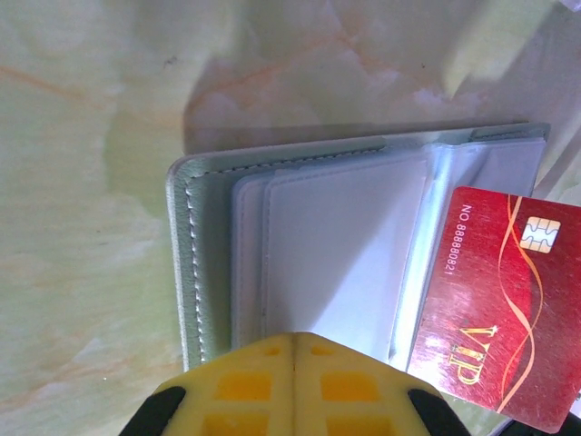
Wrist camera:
Q1. Work out how far the red card at (495, 309) is from the spot at pixel (280, 247). In metres, please. Digits only.
A1. 0.078

Q2. Depth-wise, which is further back, the red card at (495, 309) or the spot at pixel (164, 305)?
A2. red card at (495, 309)

Q3. What distance is there between the spot at pixel (147, 295) and the spot at pixel (420, 24)? In metres, please. Digits only.
A3. 0.096

Q4. Compute the depth of the spot at pixel (420, 24) in camera coordinates. In metres, please. Digits only.
A4. 0.094

Q5. What is the distance between the spot at pixel (236, 372) and the spot at pixel (353, 183), measured point to point? In metres, please. Digits only.
A5. 0.050

